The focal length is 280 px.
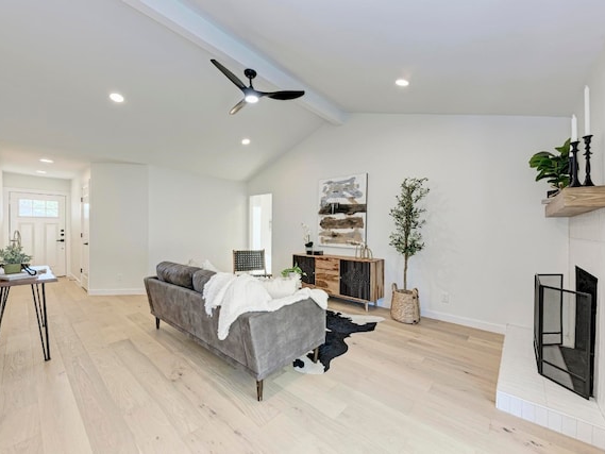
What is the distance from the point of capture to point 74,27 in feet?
8.27

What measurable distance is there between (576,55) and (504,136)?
1523mm

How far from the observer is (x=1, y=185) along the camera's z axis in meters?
5.66

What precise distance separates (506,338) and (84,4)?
16.1 ft

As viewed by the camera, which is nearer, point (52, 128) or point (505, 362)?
point (505, 362)

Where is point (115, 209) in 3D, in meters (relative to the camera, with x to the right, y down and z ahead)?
(-3.43, -0.31, 5.10)

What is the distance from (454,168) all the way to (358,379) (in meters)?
2.90

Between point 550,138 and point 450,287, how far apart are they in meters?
2.04

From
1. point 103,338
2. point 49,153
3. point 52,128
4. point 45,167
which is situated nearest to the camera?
point 103,338

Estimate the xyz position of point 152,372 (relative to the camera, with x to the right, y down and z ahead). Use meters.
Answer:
(-1.29, 1.25, 2.39)

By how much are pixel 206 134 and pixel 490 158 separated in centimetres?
412

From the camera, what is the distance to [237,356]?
2.15 meters

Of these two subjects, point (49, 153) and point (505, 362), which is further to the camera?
point (49, 153)

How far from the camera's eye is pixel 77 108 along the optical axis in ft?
11.7

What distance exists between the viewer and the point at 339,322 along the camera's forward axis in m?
3.67

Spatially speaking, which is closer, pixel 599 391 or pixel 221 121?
pixel 599 391

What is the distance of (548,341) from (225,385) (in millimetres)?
2737

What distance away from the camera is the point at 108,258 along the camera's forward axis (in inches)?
199

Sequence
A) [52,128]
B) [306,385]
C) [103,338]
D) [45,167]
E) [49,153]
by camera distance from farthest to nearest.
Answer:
[45,167], [49,153], [52,128], [103,338], [306,385]

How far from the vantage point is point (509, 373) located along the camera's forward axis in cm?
216

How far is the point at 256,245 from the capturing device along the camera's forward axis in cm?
716

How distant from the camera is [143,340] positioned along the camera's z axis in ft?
9.93

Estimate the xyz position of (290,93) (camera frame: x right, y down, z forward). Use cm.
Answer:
(-12, -137, 284)
